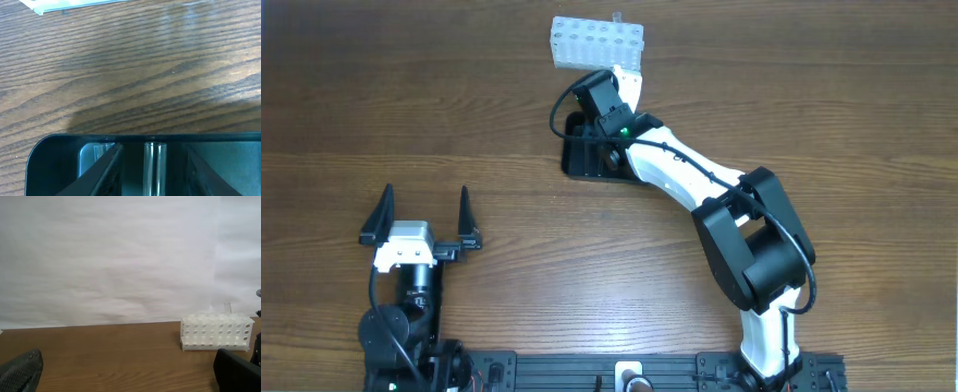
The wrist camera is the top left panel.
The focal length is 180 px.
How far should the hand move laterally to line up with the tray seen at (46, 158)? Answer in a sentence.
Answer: The off-center distance of the tray seen at (46, 158) from the gripper centerline is 2.7 in to the left.
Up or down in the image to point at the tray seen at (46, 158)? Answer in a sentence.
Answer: In this camera frame, the fingers aim at the tray seen at (46, 158) once they move down.
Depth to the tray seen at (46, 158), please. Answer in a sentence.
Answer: The camera sees the tray seen at (46, 158) at a depth of 4.6 in.
